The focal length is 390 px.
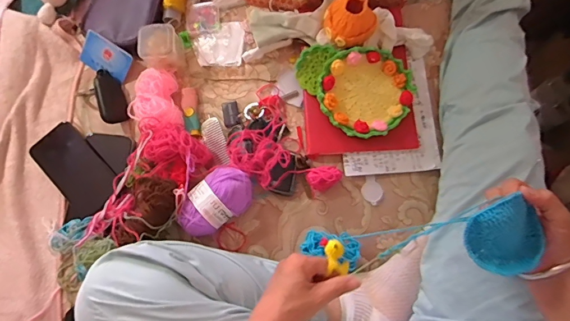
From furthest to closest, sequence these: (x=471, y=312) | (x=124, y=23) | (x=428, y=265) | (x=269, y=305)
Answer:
1. (x=124, y=23)
2. (x=428, y=265)
3. (x=471, y=312)
4. (x=269, y=305)

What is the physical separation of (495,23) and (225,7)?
1.489ft

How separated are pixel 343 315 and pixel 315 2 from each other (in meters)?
0.50

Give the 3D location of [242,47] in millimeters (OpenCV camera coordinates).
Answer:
(-71, -188, 652)

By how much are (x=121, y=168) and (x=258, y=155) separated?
220 millimetres

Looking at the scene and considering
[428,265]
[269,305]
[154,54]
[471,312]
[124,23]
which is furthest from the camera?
[124,23]

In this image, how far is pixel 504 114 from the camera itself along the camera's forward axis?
1.812ft

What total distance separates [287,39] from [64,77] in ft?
1.24

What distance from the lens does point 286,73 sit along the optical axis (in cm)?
65.9

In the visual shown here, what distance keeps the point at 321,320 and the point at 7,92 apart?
23.60 inches

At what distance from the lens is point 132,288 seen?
435 millimetres

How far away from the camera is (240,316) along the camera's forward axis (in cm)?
45.7

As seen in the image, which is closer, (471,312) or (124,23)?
(471,312)

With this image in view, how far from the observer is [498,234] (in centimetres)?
39.9

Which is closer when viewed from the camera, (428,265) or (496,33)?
(428,265)

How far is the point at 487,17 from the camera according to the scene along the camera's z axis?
642mm

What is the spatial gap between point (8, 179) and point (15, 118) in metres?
0.10

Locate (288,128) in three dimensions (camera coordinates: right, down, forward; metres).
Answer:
(0.005, -0.052, 0.637)

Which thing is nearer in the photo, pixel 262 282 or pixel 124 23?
pixel 262 282

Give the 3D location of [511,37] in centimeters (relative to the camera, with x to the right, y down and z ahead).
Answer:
(37.5, -20.2, 64.3)

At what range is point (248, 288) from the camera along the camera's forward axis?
1.598 ft

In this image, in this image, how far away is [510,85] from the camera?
1.905ft

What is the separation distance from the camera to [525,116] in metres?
0.55
